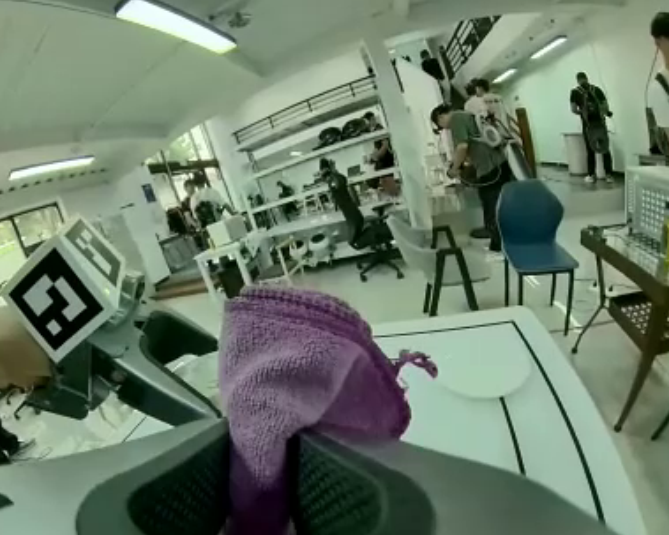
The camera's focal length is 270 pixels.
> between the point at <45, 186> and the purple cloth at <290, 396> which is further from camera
point at <45, 186>
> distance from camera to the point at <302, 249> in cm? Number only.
384
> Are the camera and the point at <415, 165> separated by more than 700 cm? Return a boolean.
False
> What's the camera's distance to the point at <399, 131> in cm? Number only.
336
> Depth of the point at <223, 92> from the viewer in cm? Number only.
361
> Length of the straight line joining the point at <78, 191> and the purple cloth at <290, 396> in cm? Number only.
640
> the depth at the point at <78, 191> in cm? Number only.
372
